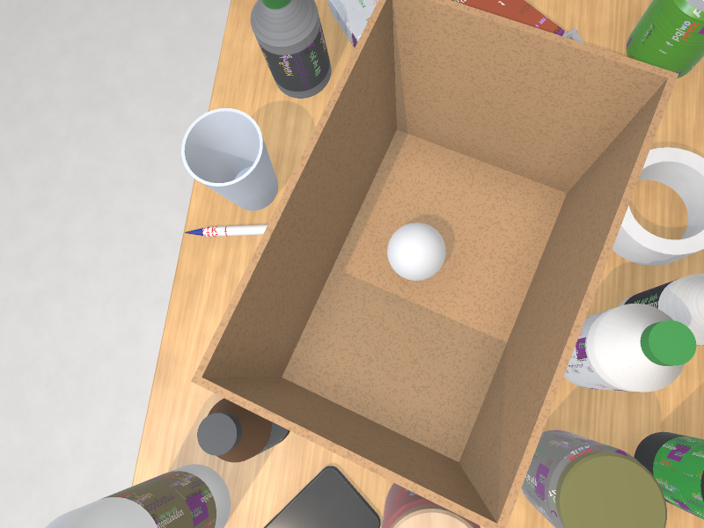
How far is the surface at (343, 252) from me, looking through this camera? About 55.8 cm.
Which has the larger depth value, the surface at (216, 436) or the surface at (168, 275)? The surface at (168, 275).
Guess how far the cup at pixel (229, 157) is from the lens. About 55.6 cm.
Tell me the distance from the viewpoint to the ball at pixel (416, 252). About 49.4 cm.
